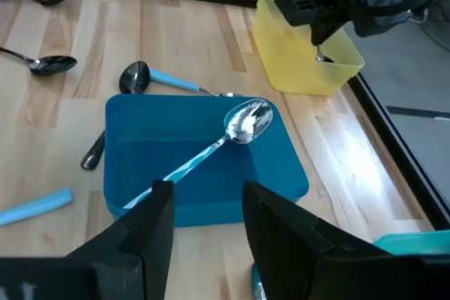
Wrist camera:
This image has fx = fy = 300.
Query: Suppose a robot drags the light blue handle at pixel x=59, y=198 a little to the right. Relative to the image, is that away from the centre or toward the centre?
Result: Toward the centre
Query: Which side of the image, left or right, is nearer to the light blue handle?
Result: Left
